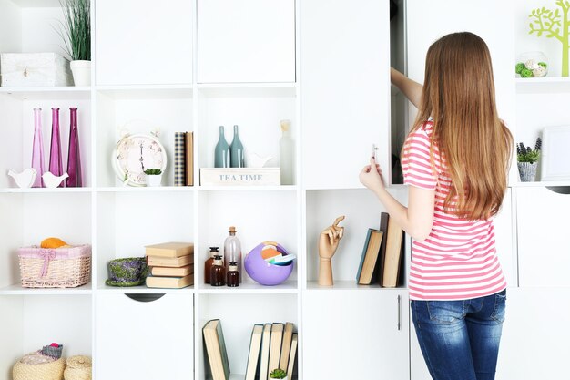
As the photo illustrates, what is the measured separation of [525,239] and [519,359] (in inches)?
19.2

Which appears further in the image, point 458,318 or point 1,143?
point 1,143

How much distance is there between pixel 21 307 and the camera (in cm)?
263

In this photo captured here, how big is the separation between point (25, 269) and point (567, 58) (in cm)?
262

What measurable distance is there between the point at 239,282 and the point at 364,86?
41.0 inches

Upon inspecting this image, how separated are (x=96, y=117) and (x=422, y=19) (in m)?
1.50

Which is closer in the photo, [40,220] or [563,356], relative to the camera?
[563,356]

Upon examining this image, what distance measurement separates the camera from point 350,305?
2277mm

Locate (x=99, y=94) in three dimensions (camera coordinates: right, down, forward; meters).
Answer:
(-0.85, -0.44, 2.44)

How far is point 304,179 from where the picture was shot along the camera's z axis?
231 centimetres

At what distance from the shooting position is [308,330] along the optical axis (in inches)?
89.7

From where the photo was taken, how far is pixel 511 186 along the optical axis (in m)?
2.19

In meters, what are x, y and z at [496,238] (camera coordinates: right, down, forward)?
(0.87, 0.20, 2.18)

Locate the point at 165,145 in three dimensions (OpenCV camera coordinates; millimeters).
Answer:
(-597, -222, 2652)

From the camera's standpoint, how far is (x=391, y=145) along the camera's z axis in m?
2.48

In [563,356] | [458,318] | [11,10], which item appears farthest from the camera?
[11,10]

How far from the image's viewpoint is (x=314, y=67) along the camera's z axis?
7.57 ft

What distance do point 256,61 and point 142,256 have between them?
1.12 meters

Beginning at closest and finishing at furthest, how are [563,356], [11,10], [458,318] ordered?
[458,318] < [563,356] < [11,10]

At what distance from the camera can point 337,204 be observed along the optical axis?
262cm

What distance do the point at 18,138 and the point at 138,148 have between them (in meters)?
0.63

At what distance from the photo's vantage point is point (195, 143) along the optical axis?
236cm

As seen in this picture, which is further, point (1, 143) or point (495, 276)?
point (1, 143)
